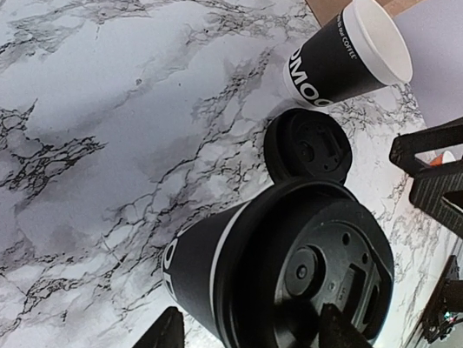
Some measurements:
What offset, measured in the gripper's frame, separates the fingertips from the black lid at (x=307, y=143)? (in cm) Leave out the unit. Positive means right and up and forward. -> +5.0, +0.1, +17.3
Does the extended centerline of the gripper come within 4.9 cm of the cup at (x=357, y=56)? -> No.
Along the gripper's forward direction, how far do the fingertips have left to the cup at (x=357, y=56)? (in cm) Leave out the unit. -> 16.8
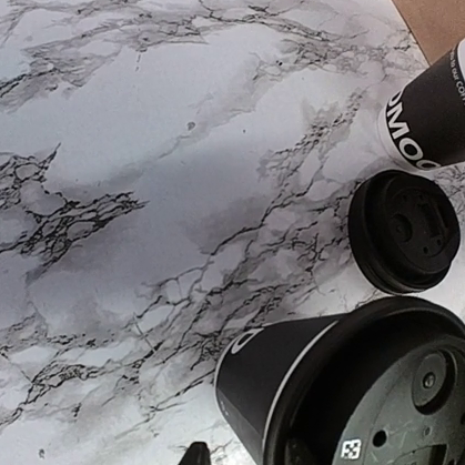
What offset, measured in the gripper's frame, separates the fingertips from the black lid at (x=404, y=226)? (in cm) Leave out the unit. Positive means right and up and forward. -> +10.5, +1.1, +16.0
